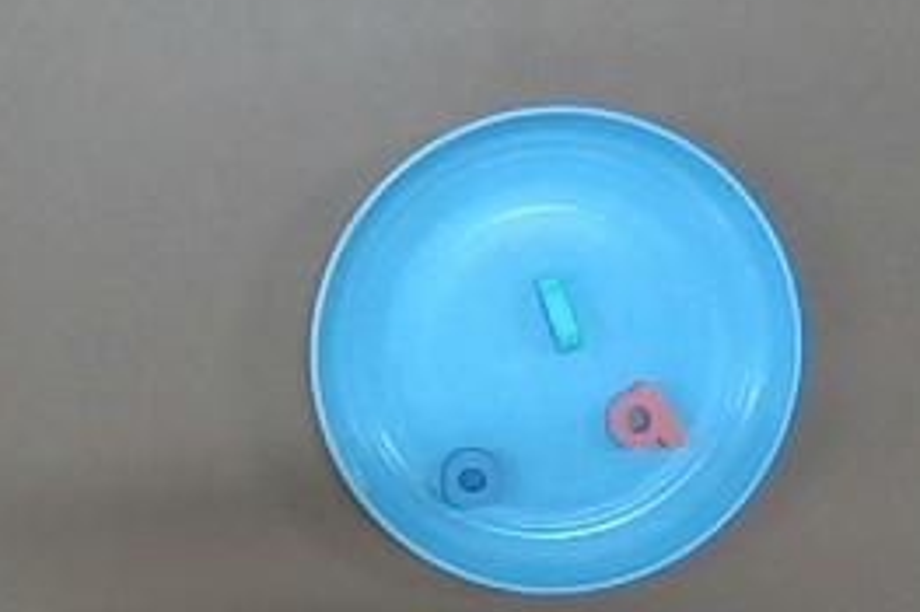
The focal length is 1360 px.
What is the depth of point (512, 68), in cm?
55.4
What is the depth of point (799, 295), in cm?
56.8
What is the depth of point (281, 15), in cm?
55.0
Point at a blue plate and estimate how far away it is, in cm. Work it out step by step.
Pixel: (557, 333)
Edge pixels: (313, 351), (799, 351)
Span in the image = 799 - 313 = 486 px
Actual span ≈ 19.6 cm
Depth = focal length * actual span / span in the image = 1360 * 19.6 / 486 = 54.8 cm
